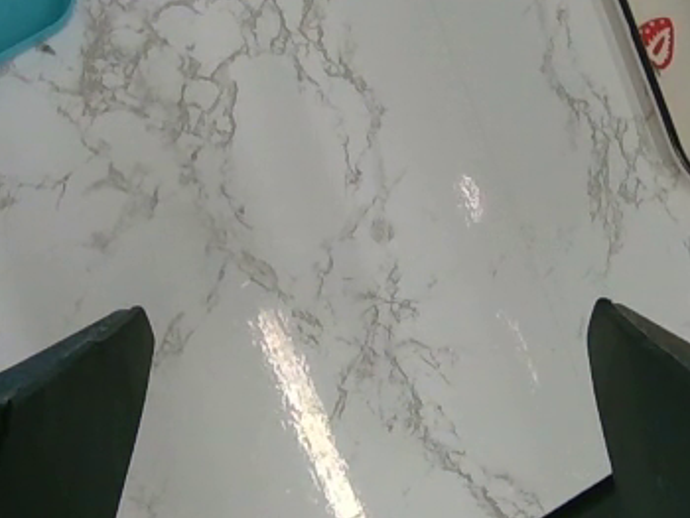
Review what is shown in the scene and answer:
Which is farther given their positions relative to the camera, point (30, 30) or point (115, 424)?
point (30, 30)

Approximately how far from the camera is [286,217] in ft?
1.218

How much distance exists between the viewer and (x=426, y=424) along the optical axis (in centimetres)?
38.4

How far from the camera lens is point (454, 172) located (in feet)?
1.338

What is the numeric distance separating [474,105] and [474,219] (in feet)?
0.210

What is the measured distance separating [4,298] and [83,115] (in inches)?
3.39

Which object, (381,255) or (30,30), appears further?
(381,255)

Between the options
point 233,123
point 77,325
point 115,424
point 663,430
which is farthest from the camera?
point 233,123

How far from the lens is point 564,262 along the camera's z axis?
1.399 ft

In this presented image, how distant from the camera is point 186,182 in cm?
35.6

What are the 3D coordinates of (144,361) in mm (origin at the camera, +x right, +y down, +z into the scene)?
(-37, 19, 147)

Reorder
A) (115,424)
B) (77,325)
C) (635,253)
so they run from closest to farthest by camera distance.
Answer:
(115,424), (77,325), (635,253)

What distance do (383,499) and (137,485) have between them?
11.4 centimetres

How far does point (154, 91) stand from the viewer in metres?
0.356

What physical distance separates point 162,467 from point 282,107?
175 millimetres

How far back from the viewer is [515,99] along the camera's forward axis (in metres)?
0.429

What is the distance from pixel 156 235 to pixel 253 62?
0.321ft

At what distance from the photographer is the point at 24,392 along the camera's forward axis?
10.0 cm

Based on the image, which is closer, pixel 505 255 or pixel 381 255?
pixel 381 255

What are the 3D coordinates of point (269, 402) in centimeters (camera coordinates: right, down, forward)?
(-3.4, 6.5, 35.7)

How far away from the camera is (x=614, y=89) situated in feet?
1.498

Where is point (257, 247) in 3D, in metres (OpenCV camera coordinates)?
(-0.041, -0.006, 0.364)

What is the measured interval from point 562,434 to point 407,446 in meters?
0.092
